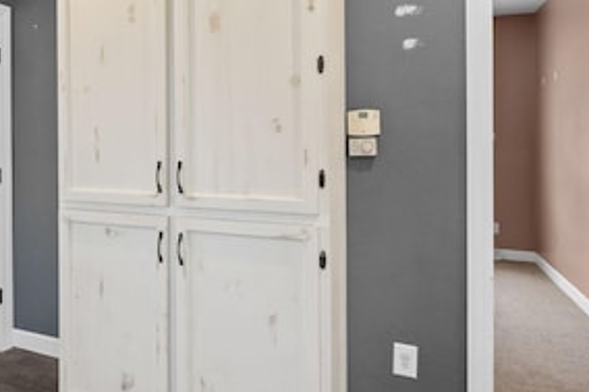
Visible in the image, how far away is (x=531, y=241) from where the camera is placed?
5920mm

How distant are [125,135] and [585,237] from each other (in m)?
3.78

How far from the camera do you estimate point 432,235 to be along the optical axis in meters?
2.25

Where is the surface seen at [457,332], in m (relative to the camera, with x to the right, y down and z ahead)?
(0.60, 0.53, 2.27)

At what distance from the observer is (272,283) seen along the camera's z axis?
1901 millimetres

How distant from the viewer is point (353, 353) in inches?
93.9

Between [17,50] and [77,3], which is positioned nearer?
[77,3]

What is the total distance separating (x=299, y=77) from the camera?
1778mm

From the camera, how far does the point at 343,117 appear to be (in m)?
2.19

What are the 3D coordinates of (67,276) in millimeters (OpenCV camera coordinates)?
(-1037, 363, 2110)

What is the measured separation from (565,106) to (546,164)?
78 centimetres

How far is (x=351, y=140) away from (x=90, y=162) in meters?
1.15

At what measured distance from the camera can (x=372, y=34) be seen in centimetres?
222

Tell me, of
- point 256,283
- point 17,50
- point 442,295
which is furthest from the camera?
point 17,50

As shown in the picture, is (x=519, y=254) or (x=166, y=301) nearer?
(x=166, y=301)

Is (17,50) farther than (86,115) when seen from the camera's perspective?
Yes

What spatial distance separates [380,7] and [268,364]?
153 cm

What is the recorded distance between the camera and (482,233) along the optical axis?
7.19ft

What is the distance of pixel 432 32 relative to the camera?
216 cm

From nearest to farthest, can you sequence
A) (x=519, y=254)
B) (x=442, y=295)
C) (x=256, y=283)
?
(x=256, y=283)
(x=442, y=295)
(x=519, y=254)

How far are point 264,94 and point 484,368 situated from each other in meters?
1.38

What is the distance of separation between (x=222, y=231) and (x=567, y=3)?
4188 mm

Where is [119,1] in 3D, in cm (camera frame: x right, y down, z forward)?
(-74, -82, 190)
